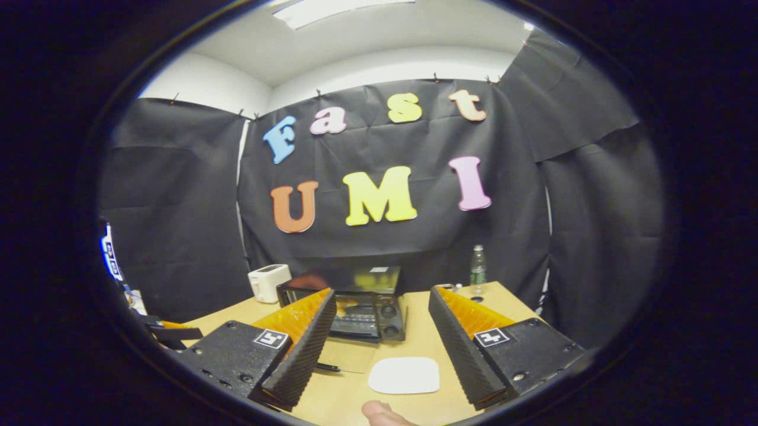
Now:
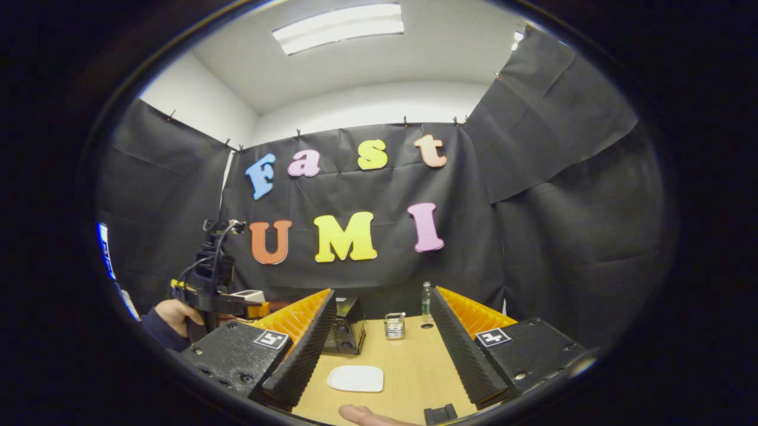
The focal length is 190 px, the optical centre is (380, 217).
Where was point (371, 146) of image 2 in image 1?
[402, 99]
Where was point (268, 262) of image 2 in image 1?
[293, 230]
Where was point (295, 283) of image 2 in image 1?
[325, 252]
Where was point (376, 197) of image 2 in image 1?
[413, 151]
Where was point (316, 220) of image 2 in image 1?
[346, 178]
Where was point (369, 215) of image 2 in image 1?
[406, 170]
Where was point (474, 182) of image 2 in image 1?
[517, 139]
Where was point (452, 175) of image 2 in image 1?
[493, 130]
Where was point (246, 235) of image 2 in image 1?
[268, 203]
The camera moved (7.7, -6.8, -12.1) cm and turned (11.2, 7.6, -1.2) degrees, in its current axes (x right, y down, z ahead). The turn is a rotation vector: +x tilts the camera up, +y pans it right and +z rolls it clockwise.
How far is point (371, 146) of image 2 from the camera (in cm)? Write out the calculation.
Match in image 1: (402, 99)
Lens distortion: too large to triangulate
Depth by eye ≈ 130.0 cm
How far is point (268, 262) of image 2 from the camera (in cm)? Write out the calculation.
Match in image 1: (293, 230)
Lens distortion: too large to triangulate
Depth by eye ≈ 102.5 cm
